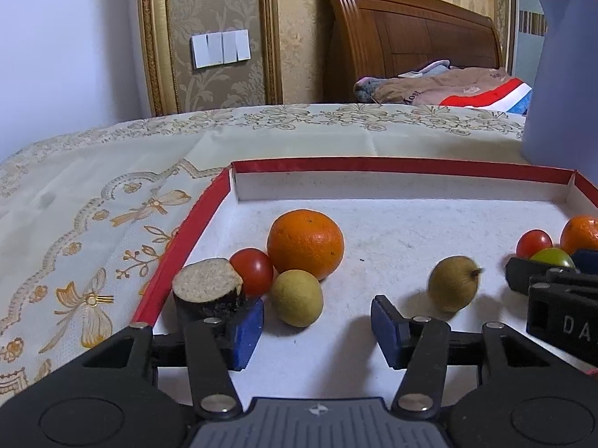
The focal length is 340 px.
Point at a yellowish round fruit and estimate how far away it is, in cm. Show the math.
Pixel: (297, 298)
Edge pixels: (271, 286), (322, 309)
Apparent span = sqrt((322 - 271)^2 + (309 - 286)^2) = 56 px
Actual span: about 2.7 cm
Distance from the camera = focal length * actual span / apparent span = 340 * 2.7 / 56 = 16.4 cm
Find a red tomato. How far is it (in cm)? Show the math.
Pixel: (252, 264)
Edge pixels: (244, 248), (265, 292)
Apparent span = sqrt((265 - 244)^2 + (292 - 248)^2) = 49 px
Actual span: about 2.7 cm
Distance from the camera = focal length * actual span / apparent span = 340 * 2.7 / 49 = 18.7 cm
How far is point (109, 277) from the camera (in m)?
0.188
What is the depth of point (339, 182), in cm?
26.2
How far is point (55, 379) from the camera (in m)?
0.054
